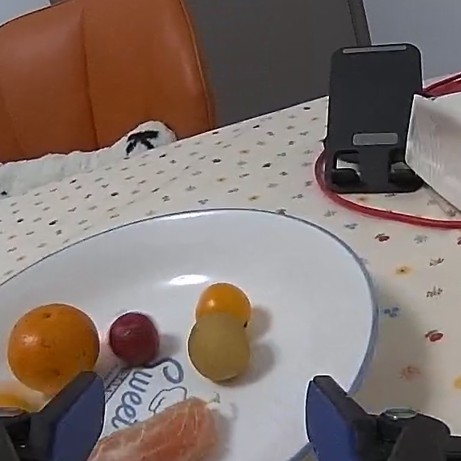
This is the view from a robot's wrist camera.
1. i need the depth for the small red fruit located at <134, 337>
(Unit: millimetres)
265 millimeters
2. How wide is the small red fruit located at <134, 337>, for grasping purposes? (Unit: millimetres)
23 millimeters
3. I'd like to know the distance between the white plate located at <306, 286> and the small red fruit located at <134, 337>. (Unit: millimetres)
80 millimeters
